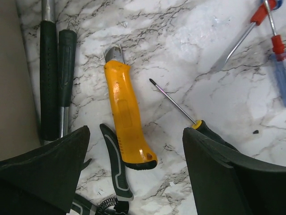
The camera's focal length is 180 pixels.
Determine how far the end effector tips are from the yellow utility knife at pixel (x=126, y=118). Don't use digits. Forty-three millimetres.
